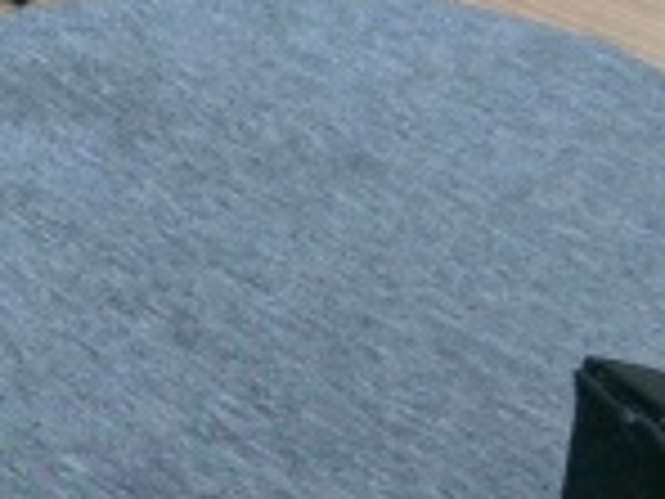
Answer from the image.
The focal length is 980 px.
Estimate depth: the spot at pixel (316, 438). 14.3 centimeters
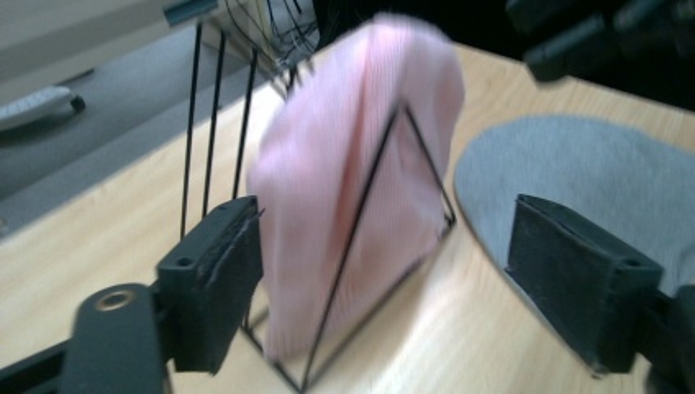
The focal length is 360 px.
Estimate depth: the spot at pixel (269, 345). 23.4 centimeters
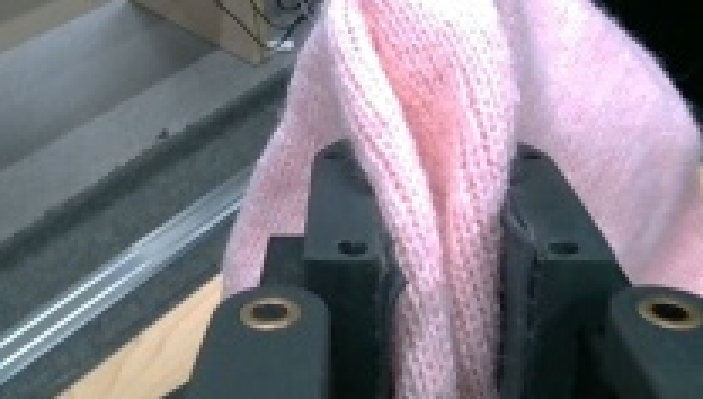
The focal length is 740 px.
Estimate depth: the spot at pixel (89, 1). 142.0 centimeters
